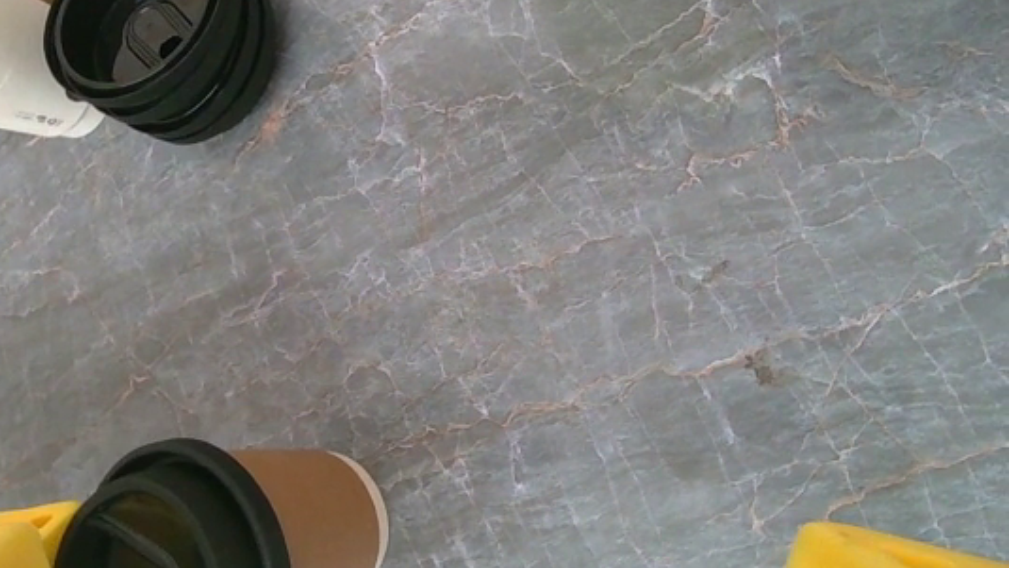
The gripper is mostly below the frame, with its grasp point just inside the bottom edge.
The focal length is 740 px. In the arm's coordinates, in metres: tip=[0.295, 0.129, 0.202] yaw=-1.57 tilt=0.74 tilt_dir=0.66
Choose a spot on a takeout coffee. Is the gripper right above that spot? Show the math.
Takeout coffee: pixel (297, 546)
Where the gripper would land: (681, 430)
Gap right in the image ≈ -0.109 m
Gap up in the image ≈ -0.036 m
Image right, in the arm's axes = (cos(yaw), sin(yaw)) = (cos(-1.57), sin(-1.57)) = (0.001, -1.000)
Image up, in the arm's axes = (-sin(yaw), cos(yaw)) = (1.000, 0.001)
Move = gap right × image right + gap up × image up = -0.109 × (0.001, -1.000) + (-0.036) × (1.000, 0.001) = (-0.036, 0.109) m
Goal = tip + move = (0.295, 0.129) + (-0.036, 0.109) = (0.259, 0.238) m
Length of the move = √((-0.036)² + 0.109²) = 0.115 m
Lined up (within 0.02 m)? 0.115 ≥ 0.02, so no
